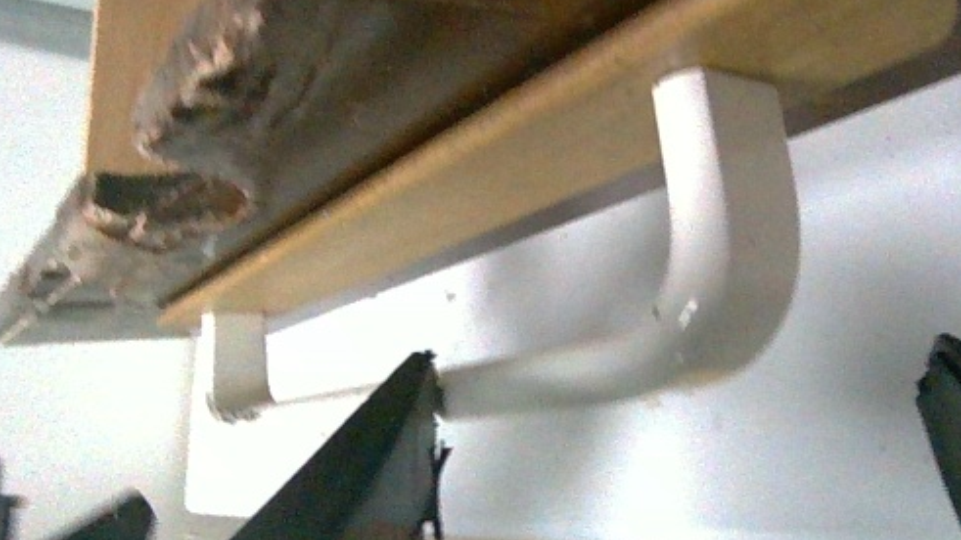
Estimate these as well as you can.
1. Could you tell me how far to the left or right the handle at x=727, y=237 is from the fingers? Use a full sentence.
Laterally, the handle at x=727, y=237 lies away from the gripper tips by 0.5 cm to the right.
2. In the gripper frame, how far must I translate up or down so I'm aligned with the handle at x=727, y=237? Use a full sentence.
Aligning the fingers with the handle at x=727, y=237, as seen in the wrist camera, takes a vertical move of 3.0 cm up.
